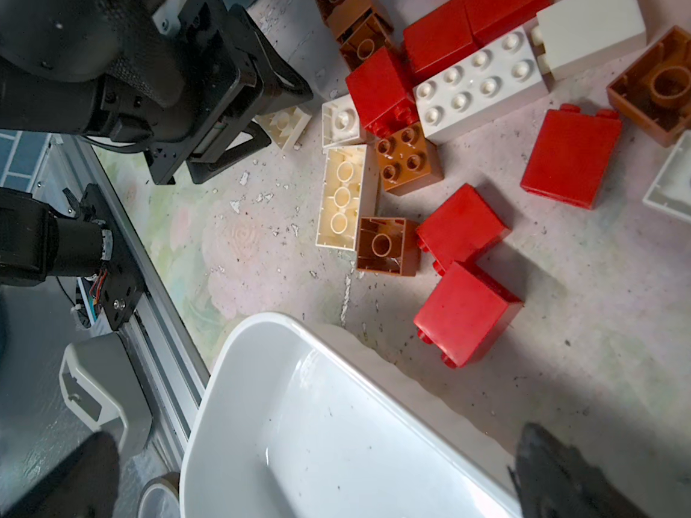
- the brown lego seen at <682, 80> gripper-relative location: right by 16 cm, up by 6 cm and forward by 11 cm
